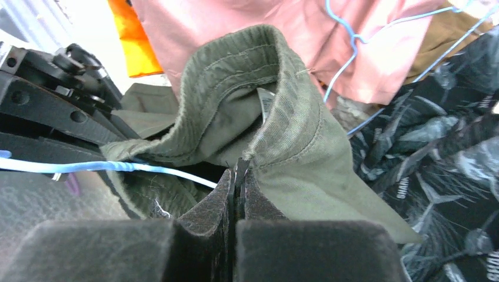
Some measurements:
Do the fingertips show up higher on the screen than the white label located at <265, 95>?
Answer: no
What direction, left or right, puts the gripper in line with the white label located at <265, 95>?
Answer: right
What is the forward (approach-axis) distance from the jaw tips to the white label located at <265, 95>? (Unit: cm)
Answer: 7.3
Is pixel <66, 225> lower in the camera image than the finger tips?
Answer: yes
